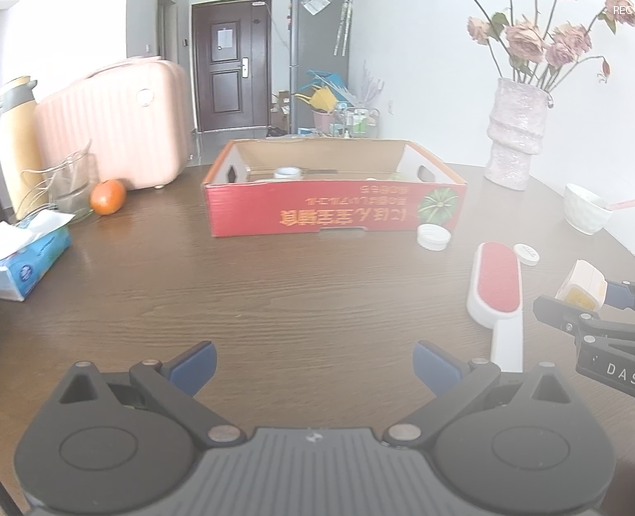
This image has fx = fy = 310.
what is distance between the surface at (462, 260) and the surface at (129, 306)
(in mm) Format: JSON {"estimate_mm": 370}
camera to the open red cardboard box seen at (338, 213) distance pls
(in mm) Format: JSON {"estimate_mm": 362}
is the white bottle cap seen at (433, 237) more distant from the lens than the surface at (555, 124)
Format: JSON {"estimate": false}
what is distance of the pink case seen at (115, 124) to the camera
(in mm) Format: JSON {"estimate_mm": 405}
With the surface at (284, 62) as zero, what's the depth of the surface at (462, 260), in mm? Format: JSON {"estimate_mm": -3493}
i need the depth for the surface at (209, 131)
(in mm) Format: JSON {"estimate_mm": 4240}
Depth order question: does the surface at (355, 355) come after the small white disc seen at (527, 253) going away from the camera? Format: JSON {"estimate": false}
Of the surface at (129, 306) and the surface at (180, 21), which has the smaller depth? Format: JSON {"estimate": "surface at (129, 306)"}
